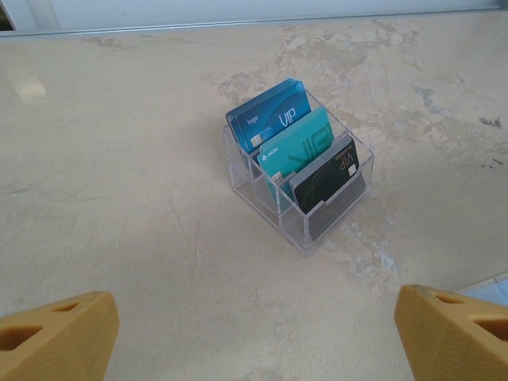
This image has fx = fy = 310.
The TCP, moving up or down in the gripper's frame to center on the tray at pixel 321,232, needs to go 3 in down.
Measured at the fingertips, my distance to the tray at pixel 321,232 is 7 in.
